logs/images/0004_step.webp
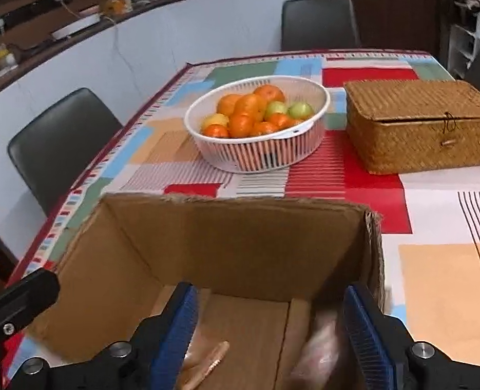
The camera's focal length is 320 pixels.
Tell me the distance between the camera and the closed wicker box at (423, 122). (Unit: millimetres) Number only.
379

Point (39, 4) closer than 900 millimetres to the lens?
no

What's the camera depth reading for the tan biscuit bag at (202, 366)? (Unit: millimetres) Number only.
270

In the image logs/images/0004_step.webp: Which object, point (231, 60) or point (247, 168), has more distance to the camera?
point (231, 60)

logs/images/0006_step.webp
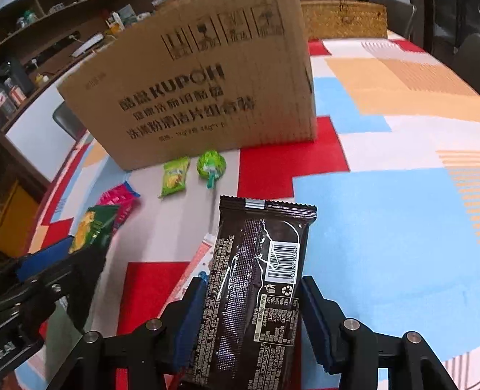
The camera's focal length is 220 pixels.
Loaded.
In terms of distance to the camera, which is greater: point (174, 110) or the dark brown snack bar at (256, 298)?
point (174, 110)

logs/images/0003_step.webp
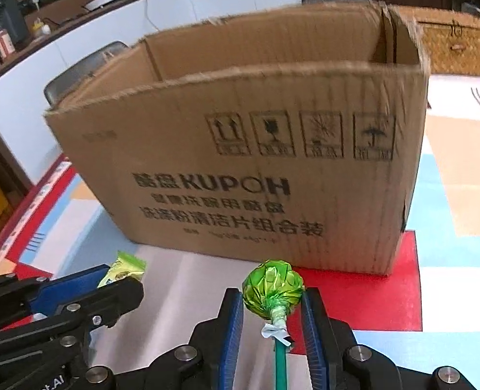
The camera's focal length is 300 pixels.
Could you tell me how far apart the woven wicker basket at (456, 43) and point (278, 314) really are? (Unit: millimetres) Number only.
502

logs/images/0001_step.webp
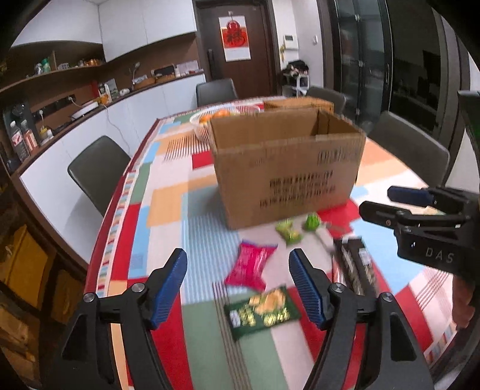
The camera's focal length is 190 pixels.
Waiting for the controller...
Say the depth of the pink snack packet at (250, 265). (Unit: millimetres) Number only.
233

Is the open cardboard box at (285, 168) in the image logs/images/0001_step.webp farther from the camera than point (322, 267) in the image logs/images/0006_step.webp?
yes

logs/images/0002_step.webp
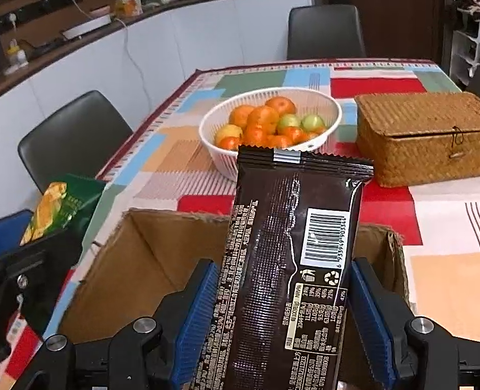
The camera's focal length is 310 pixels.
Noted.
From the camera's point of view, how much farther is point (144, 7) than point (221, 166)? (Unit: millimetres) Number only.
1151

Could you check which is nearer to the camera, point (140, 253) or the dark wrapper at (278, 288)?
dark wrapper at (278, 288)

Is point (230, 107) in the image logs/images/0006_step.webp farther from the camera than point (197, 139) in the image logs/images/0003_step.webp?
yes

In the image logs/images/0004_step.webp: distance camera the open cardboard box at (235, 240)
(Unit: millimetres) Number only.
258

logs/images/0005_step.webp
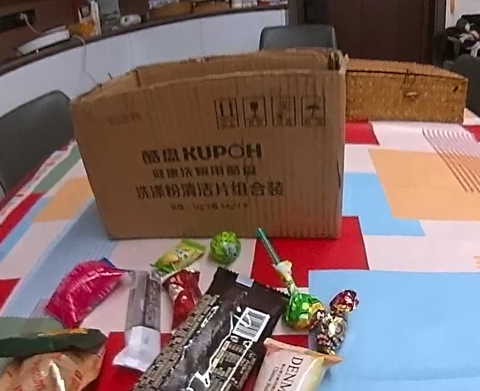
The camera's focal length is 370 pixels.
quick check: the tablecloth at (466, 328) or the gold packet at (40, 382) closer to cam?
gold packet

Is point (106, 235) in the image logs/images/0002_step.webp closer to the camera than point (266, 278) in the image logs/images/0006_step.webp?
no

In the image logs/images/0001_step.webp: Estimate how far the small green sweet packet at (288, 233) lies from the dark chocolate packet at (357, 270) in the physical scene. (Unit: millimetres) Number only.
122

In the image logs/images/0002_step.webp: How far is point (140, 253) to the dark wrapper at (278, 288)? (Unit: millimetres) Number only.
219

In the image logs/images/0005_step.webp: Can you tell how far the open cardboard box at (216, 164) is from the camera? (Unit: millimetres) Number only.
307

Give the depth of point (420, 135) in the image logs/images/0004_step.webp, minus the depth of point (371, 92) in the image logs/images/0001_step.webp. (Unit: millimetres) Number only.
-693

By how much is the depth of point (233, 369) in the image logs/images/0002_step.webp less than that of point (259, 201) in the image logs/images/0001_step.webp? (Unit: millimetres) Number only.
169

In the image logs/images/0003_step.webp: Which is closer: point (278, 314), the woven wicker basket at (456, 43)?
point (278, 314)

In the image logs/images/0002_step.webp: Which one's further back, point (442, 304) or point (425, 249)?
point (425, 249)

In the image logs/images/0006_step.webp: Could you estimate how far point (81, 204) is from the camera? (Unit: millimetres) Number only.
273

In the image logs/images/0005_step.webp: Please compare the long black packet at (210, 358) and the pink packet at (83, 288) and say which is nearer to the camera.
long black packet

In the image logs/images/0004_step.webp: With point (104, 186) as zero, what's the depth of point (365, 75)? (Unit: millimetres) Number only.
188

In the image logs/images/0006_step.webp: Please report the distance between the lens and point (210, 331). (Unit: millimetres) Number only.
99

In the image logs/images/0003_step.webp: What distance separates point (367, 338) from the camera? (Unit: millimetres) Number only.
160

